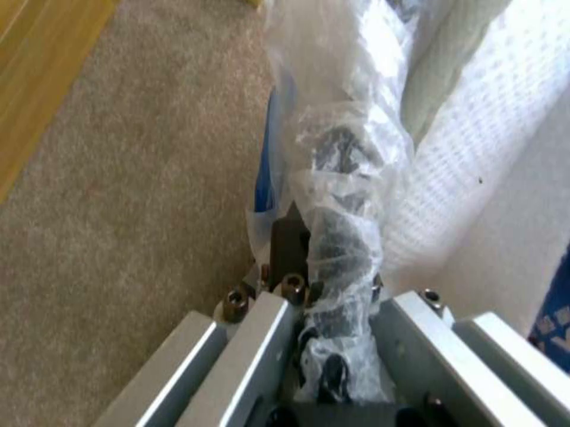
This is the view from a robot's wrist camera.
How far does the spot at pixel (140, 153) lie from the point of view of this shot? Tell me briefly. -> Approximately 35.4 cm.
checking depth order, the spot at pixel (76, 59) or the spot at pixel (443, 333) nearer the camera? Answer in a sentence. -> It's the spot at pixel (443, 333).
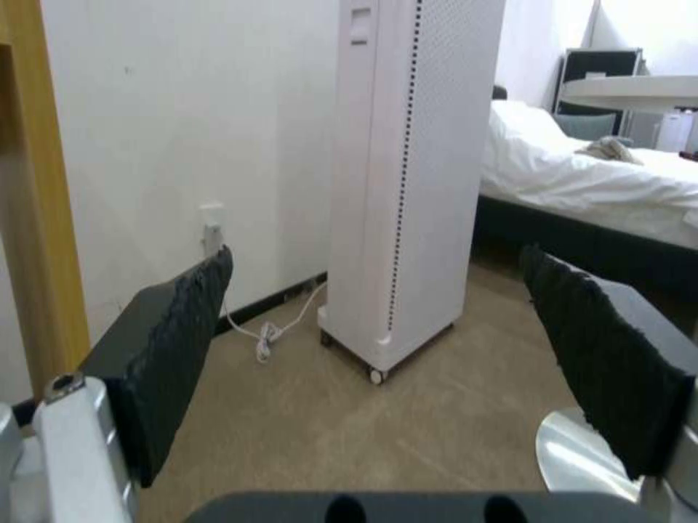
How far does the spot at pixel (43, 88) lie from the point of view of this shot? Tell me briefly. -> Approximately 33.3 cm.
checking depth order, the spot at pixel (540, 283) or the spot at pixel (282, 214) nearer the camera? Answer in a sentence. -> It's the spot at pixel (540, 283).
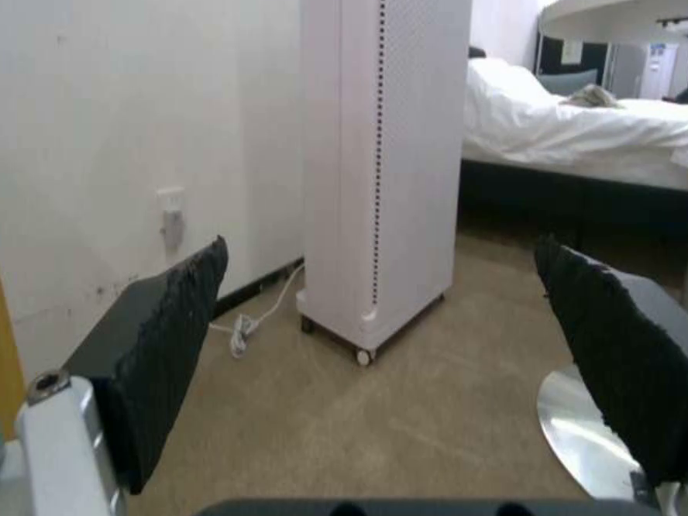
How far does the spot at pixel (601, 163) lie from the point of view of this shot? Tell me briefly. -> Approximately 173.1 cm.
